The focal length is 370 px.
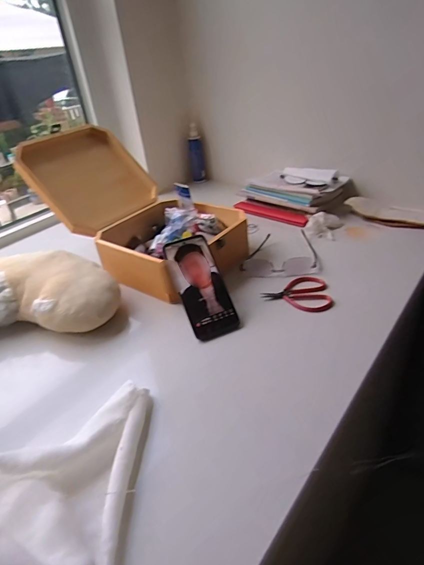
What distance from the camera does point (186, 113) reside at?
1.16 meters

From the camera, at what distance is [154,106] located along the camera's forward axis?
1.18m

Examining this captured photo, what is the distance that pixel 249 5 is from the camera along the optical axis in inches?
37.63

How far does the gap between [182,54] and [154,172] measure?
1.173ft

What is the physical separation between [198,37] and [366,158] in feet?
1.95

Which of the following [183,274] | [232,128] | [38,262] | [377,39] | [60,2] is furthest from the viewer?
[232,128]

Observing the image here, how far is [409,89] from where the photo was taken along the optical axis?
31.70 inches

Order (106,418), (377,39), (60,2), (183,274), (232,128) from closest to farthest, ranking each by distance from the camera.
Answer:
(106,418)
(183,274)
(377,39)
(60,2)
(232,128)

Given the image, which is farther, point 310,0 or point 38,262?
point 310,0

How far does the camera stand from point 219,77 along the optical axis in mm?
1079

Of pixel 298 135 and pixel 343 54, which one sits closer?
pixel 343 54

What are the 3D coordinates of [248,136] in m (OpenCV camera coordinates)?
(0.111, -0.441, 1.113)

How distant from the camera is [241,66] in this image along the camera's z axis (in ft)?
3.39

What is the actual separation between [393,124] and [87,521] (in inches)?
37.13

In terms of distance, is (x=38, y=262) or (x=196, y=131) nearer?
(x=38, y=262)

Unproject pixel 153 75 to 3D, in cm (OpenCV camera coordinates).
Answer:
(-18.1, -64.1, 114.0)

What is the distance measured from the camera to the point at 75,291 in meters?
0.59

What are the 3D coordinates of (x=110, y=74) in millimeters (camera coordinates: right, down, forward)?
(-272, -558, 988)

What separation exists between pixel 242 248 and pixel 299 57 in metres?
0.56

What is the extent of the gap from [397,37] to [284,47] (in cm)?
28.4

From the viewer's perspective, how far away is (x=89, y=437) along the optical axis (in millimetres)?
404

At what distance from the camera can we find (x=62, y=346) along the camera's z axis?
619mm

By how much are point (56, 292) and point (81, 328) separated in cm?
7.2
